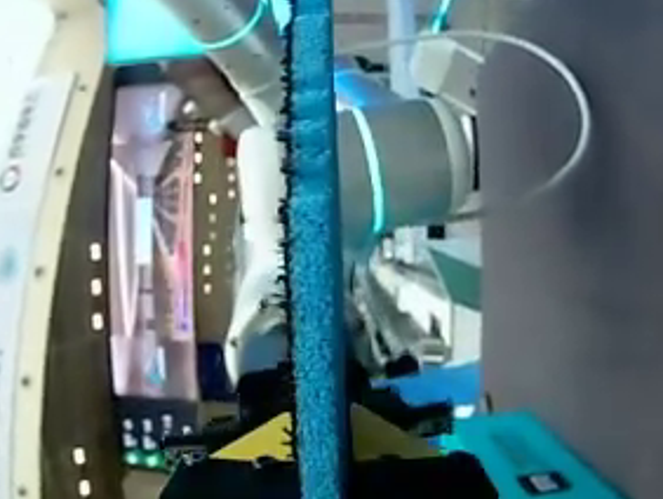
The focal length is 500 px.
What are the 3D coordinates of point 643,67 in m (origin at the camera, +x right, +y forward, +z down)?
(0.303, 0.390, -0.171)

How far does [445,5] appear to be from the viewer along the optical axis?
4.074 metres

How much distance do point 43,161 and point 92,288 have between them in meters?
1.915

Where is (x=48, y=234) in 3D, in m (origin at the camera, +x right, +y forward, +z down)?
(-3.550, 5.530, -0.144)

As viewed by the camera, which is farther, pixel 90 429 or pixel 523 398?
pixel 90 429

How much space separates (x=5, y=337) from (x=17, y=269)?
910 millimetres

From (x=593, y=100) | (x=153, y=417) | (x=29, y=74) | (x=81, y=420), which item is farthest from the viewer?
(x=153, y=417)

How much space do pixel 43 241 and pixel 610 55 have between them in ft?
21.023

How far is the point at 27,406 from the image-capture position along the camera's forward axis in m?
5.262

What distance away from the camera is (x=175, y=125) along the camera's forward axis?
6.621 meters

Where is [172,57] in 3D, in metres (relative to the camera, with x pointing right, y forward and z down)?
(-0.501, 1.428, -0.598)

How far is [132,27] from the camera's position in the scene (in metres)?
1.397

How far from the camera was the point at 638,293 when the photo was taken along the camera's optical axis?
16.89 inches

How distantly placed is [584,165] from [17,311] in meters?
6.560

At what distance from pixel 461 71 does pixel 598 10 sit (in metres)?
1.463

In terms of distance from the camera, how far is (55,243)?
5.528 meters

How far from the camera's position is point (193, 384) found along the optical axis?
6.877 meters

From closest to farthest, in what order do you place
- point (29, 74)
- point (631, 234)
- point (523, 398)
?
point (631, 234), point (523, 398), point (29, 74)

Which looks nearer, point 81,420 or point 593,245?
point 593,245

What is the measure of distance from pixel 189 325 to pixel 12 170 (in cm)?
327.1

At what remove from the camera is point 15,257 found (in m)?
5.456

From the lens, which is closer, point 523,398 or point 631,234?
point 631,234

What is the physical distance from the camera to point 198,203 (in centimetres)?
677.9
